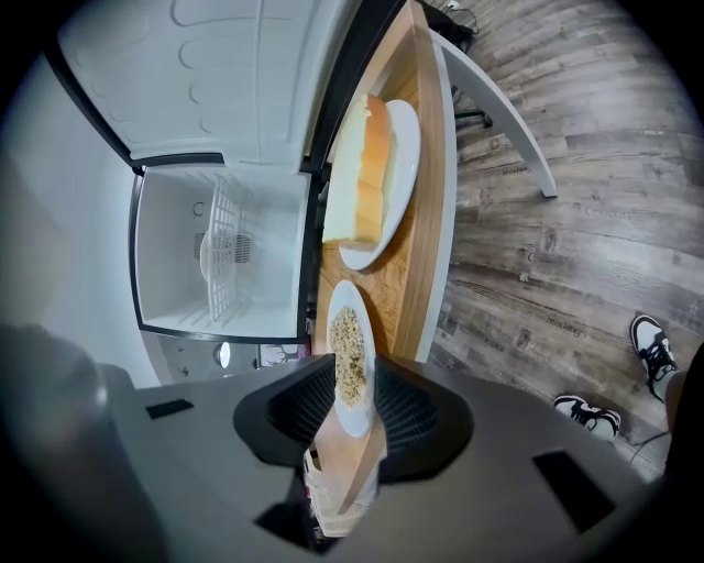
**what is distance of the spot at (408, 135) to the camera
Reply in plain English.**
Relative to the camera, the spot at (408, 135) sits at a depth of 7.9 cm.

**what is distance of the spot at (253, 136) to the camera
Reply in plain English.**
Relative to the camera, the spot at (253, 136) sits at a depth of 19.9 cm.

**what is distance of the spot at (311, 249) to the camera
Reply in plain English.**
Relative to the camera, the spot at (311, 249) sits at a depth of 35.7 cm.

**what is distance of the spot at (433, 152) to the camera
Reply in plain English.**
Relative to the camera, the spot at (433, 152) sits at a depth of 8.9 cm.

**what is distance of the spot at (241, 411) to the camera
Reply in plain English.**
Relative to the camera, the spot at (241, 411) sits at a depth of 4.4 cm.

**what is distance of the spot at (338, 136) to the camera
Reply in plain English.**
Relative to the camera, the spot at (338, 136) sits at a depth of 22.7 cm.

